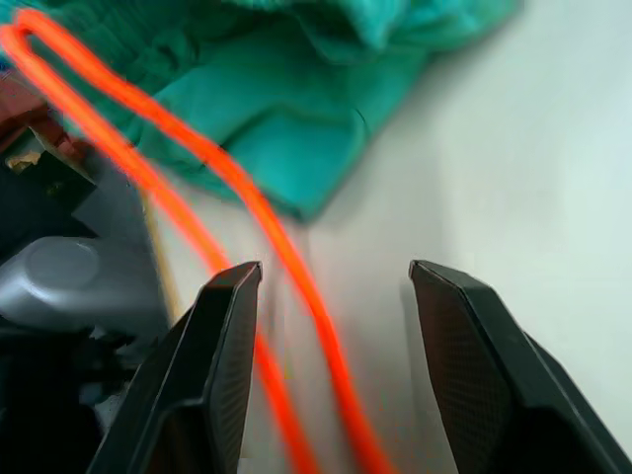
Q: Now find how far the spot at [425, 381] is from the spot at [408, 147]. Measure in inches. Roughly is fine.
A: 3
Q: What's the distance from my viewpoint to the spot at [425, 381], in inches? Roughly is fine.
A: 4
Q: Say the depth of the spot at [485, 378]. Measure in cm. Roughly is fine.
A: 6
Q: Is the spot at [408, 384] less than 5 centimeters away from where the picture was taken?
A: nope
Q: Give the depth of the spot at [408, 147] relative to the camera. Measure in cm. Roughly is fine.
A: 12
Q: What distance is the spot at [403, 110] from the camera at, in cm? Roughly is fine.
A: 13
